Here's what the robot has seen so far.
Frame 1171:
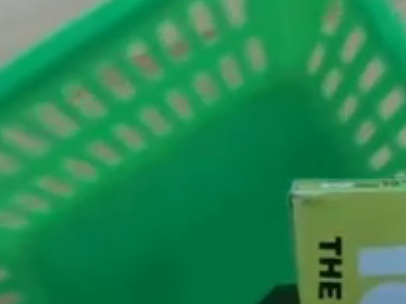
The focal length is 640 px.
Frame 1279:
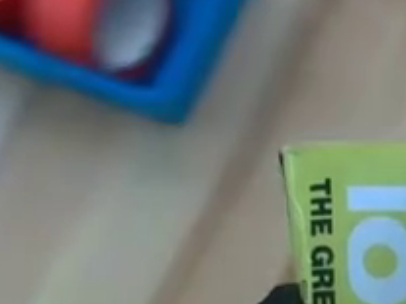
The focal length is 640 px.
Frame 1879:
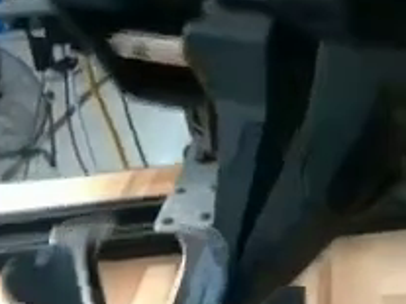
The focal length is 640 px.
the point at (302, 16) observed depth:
7.4 inches
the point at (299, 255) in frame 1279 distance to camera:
3.8 inches
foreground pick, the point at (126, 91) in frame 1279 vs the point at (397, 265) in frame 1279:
The point at (397, 265) in frame 1279
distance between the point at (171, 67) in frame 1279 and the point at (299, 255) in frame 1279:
6.0 inches
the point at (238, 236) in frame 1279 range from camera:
10.6 inches
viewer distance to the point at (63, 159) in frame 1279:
11.8 inches
